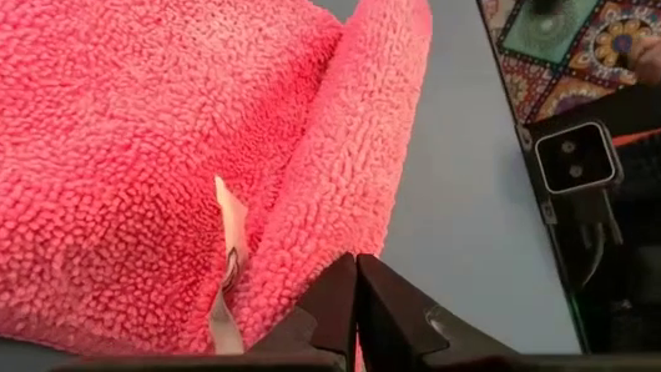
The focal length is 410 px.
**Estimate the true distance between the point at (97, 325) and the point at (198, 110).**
7.2 cm

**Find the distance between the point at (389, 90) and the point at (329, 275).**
7.3 cm

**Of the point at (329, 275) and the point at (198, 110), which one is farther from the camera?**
the point at (198, 110)

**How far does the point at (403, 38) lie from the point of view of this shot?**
14.7 cm

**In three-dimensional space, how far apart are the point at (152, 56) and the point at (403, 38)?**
8.7 cm

